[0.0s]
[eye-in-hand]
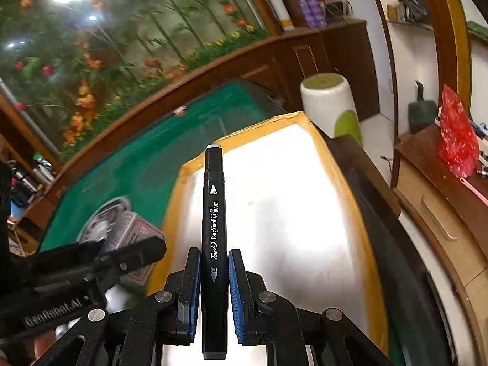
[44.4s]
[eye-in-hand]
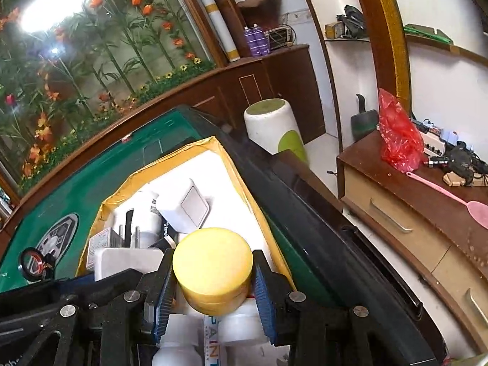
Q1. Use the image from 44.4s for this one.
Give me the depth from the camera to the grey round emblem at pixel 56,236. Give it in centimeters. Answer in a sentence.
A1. It's about 39.6 cm away.

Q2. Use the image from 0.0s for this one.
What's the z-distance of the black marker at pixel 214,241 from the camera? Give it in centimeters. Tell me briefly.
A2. Roughly 11.0 cm.

